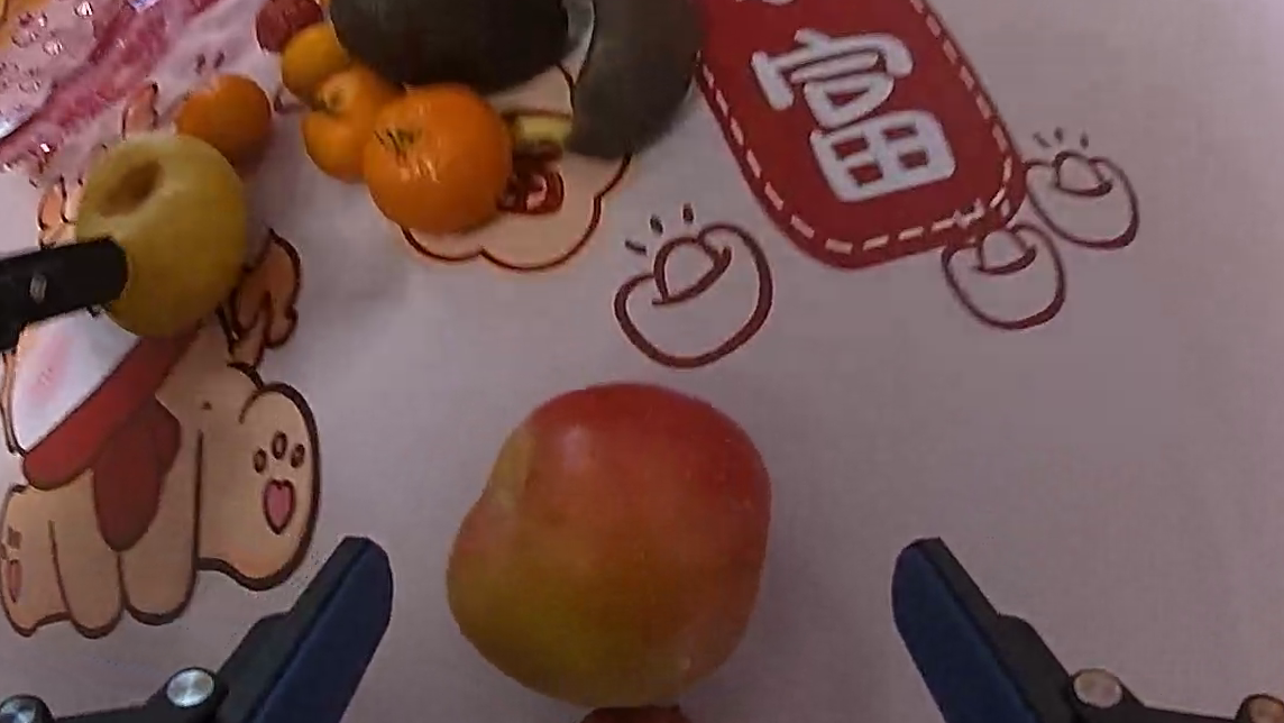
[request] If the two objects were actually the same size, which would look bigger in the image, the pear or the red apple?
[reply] the red apple
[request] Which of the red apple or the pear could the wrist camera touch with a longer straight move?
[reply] the pear
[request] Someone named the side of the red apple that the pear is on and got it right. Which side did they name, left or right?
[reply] left
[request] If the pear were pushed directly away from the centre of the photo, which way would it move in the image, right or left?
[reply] left
